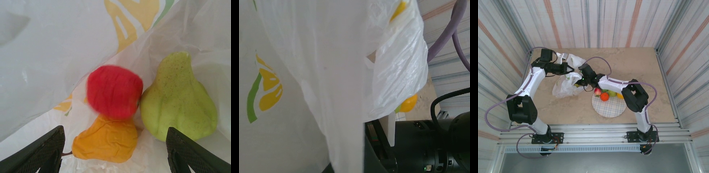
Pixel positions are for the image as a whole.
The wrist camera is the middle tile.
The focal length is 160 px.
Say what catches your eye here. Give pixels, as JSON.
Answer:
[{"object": "bag", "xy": [326, 67]}]

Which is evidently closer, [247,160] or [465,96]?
[247,160]

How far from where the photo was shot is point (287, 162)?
0.849 ft

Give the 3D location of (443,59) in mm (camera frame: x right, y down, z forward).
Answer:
(409, -123, 715)

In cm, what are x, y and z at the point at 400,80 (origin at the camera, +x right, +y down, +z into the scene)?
(3.0, -0.4, 10.2)

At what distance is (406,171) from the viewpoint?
13.6 cm

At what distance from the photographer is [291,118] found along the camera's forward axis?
10.87 inches

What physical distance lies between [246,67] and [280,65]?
0.05m

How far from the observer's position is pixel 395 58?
0.10m

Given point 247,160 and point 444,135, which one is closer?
point 444,135

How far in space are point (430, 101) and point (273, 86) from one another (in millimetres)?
625

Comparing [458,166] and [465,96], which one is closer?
[458,166]

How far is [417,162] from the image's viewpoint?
0.14 m

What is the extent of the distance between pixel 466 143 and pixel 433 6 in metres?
0.71

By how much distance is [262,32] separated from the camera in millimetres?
262

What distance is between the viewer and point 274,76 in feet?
0.86

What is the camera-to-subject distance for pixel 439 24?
67.3 centimetres

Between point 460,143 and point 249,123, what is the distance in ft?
0.87
